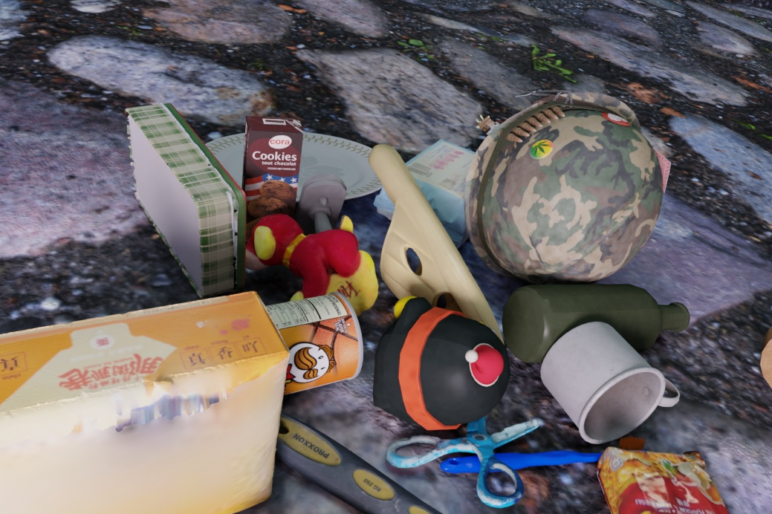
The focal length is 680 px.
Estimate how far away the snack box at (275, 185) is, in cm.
68.6
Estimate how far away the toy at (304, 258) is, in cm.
63.7
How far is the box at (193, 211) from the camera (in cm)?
67.2
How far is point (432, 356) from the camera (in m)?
0.492
